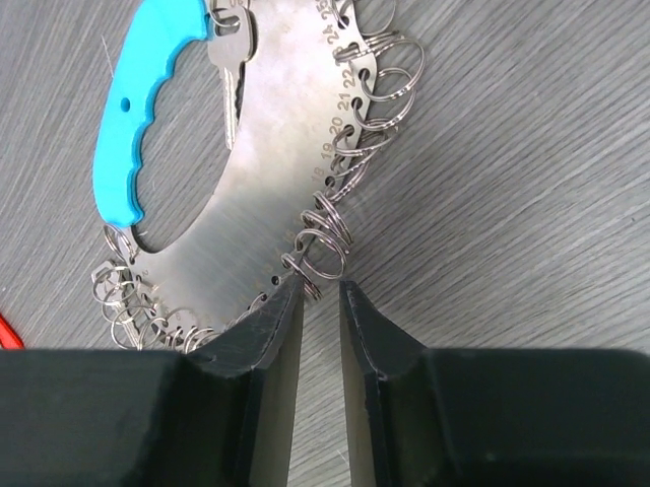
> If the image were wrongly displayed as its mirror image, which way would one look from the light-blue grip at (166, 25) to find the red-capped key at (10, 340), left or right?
right
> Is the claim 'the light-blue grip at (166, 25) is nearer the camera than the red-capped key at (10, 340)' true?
yes
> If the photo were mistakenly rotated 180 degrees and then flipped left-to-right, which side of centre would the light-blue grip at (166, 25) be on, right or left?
left
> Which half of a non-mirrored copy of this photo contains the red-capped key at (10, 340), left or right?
left
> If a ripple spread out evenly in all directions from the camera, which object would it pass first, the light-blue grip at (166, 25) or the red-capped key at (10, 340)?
the light-blue grip
